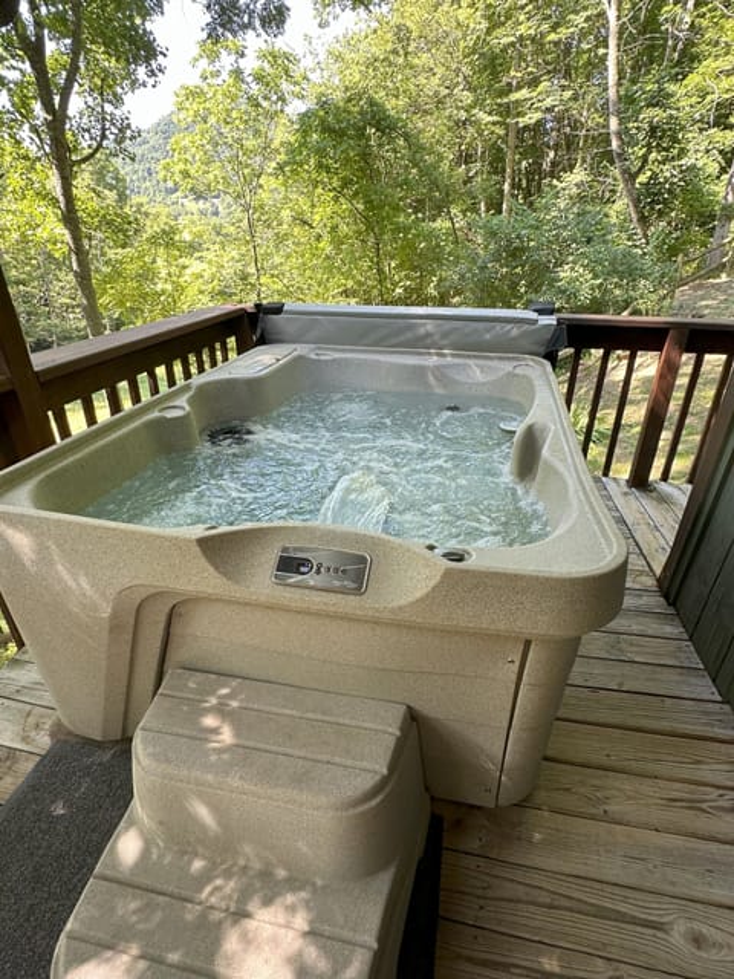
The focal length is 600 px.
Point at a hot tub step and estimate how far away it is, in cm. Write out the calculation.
Location: (277, 774)
Endpoints: (133, 750), (427, 802)
Apparent size = sqrt((427 - 133)^2 + (802 - 750)^2) = 299 px
Real size ≈ 67.6 cm
Distance = focal length * real size / apparent size = 600 * 67.6 / 299 = 135.7 cm
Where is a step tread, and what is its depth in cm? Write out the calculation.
Location: (269, 741)
Endpoints: (138, 728), (398, 756)
Apparent size = sqrt((398 - 138)^2 + (756 - 728)^2) = 262 px
Real size ≈ 61.0 cm
Distance = focal length * real size / apparent size = 600 * 61.0 / 262 = 139.7 cm
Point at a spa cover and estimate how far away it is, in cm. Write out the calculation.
Location: (416, 329)
Endpoints: (260, 323), (563, 332)
Apparent size = sqrt((563 - 260)^2 + (332 - 323)^2) = 303 px
Real size ≈ 153.3 cm
Distance = focal length * real size / apparent size = 600 * 153.3 / 303 = 303.6 cm
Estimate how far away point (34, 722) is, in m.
1.91
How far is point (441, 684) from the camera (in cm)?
148.6
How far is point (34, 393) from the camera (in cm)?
195.2
